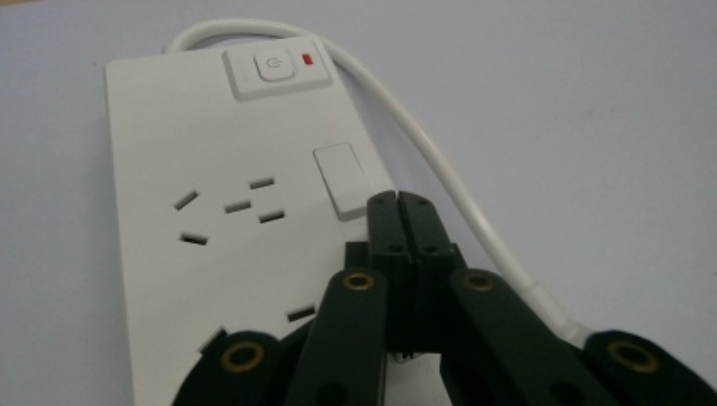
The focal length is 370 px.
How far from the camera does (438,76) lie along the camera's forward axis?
19.5 centimetres

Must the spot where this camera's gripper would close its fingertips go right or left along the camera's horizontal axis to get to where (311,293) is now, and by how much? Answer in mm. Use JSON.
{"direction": "left", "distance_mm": 23}

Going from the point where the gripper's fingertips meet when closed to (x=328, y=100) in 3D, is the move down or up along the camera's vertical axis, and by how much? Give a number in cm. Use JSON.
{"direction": "up", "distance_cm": 4.7}

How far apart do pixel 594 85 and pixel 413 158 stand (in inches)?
5.02

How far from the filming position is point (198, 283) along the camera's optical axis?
0.331 feet

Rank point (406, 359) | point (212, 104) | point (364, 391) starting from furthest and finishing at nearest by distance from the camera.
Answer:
point (212, 104) → point (406, 359) → point (364, 391)

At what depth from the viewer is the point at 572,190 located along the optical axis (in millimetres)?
167

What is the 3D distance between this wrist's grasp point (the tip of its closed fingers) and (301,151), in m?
0.041

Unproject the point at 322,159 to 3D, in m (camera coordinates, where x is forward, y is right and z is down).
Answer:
(0.126, -0.013, -0.015)

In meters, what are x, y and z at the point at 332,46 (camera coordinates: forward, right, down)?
(0.184, -0.013, -0.079)

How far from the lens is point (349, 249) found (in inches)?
3.84

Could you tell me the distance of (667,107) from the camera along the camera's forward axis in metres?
0.207

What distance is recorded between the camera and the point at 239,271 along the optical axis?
4.08 inches

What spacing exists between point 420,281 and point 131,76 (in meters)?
0.130

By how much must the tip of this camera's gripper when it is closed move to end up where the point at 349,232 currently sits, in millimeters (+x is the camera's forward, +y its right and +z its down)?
(0, -13, 2)

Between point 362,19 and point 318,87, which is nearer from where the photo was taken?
point 318,87

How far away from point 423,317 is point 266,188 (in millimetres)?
66

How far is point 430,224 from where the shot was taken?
87 millimetres

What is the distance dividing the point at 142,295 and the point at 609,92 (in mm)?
245

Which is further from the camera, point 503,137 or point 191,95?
point 503,137

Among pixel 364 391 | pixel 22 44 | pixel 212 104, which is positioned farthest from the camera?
pixel 22 44

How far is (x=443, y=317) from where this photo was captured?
7.5 centimetres

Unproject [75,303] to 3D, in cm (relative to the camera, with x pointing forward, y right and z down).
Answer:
(11.7, -9.1, 3.2)

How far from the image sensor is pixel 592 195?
0.549 ft

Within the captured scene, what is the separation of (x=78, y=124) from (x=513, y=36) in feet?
0.765

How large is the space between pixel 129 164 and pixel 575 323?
143 millimetres
